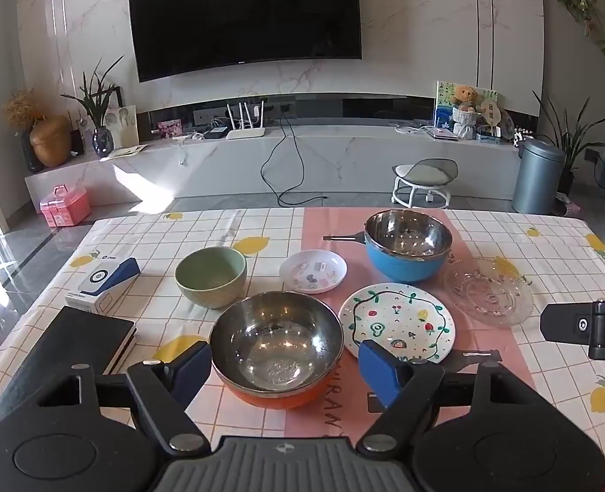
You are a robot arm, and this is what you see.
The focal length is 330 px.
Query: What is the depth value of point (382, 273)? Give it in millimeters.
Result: Maybe 483 mm.
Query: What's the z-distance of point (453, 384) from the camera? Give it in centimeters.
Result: Roughly 8.5 cm from the viewpoint.
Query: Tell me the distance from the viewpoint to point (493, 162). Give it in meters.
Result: About 1.540 m from the camera.
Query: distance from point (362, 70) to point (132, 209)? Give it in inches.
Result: Best guess: 59.1 in.
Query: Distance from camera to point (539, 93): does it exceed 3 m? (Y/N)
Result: N
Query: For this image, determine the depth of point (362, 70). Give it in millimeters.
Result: 1583 mm from the camera.
